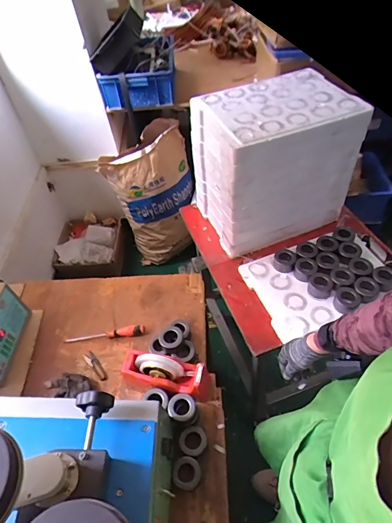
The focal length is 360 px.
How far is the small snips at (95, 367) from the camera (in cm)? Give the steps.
Opposite edges: (86, 355), (106, 380)
True size ~ 8.4 cm
Size in the image = sqrt((106 - 86)**2 + (380 - 355)**2) = 32 px
Depth = focal length * true size / size in the image = 360 * 8.4 / 32 = 94.5 cm
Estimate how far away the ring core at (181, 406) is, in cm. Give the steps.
Opposite edges: (167, 408), (196, 408)
True size ~ 6.6 cm
Size in the image = 196 - 167 = 29 px
Depth = focal length * true size / size in the image = 360 * 6.6 / 29 = 81.9 cm
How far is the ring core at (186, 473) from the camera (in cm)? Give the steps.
Opposite edges: (186, 455), (186, 491)
True size ~ 7.5 cm
Size in the image = 491 - 455 = 36 px
Depth = focal length * true size / size in the image = 360 * 7.5 / 36 = 75.0 cm
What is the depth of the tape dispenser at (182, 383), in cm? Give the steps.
Opposite edges: (123, 362), (211, 388)
True size ~ 21.9 cm
Size in the image = sqrt((211 - 123)**2 + (388 - 362)**2) = 92 px
Depth = focal length * true size / size in the image = 360 * 21.9 / 92 = 85.7 cm
